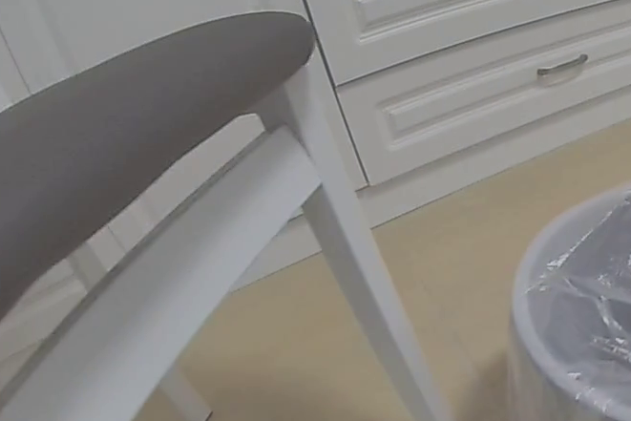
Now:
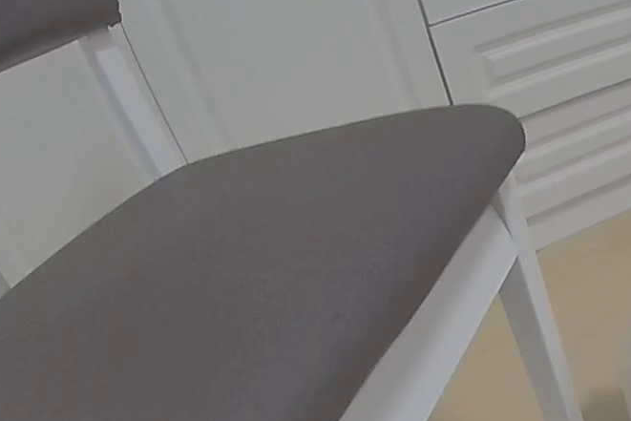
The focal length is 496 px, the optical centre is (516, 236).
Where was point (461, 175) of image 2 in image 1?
[212, 67]
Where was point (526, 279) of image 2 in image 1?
[334, 205]
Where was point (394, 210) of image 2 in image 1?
[121, 102]
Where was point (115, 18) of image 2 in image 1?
out of view
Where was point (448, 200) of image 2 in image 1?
[184, 91]
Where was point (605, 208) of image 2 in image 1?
[491, 163]
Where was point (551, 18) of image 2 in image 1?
out of view
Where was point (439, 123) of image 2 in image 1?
[228, 29]
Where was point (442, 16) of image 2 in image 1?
out of view
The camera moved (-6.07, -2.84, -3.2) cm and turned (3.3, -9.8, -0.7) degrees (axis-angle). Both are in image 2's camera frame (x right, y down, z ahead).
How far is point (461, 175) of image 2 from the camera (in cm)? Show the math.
In image 1: (212, 67)
Lens distortion: too large to triangulate
Depth ≈ 21.9 cm
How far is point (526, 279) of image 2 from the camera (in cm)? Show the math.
In image 1: (334, 205)
Lens distortion: small
Corrected for the turn = (334, 205) rotated by (-3.3, 9.8, 0.7) degrees = (426, 233)
Disparity in x = 426 − 526 = -100 px
Pixels from centre = 426 − 516 = -90 px
Depth = (focal length × move right − pixels from centre × move ahead) ÷ disparity = (496 × (-6.07) − (-90) × (-3.2)) ÷ (-100) = (-3010.72 − 288) ÷ (-100) = -3298.72 ÷ (-100) = 33.0 cm
